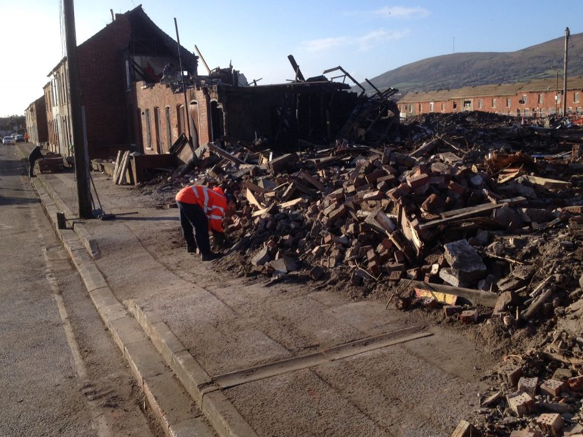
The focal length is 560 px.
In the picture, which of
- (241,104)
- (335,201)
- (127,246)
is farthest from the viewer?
(241,104)

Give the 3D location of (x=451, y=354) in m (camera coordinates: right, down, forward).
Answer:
(1.46, 1.24, 5.08)

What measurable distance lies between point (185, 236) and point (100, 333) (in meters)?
3.33

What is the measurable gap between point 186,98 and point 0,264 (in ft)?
43.6

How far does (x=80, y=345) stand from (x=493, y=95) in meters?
70.8

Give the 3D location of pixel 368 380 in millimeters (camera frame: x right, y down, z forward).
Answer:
(657, 1375, 4746)

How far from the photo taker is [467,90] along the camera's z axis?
242 feet

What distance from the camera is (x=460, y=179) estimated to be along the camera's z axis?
7.92 m

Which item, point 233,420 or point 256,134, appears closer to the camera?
point 233,420

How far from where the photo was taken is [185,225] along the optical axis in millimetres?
10127

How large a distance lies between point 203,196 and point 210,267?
1.30 metres

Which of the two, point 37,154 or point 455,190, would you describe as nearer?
point 455,190

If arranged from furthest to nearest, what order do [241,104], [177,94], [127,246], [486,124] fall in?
[486,124]
[177,94]
[241,104]
[127,246]

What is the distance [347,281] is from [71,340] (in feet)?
11.5

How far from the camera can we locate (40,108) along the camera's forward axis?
6562cm

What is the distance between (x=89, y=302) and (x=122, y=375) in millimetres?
2979

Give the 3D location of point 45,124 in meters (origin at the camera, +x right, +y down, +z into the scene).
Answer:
(-29.02, -11.16, 66.51)

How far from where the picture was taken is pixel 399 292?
21.6 feet

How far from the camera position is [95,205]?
16.9 meters

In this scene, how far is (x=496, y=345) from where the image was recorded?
201 inches

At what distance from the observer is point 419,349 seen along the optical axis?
525 cm

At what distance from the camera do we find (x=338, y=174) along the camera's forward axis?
12.1 metres

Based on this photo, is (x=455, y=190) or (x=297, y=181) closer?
(x=455, y=190)
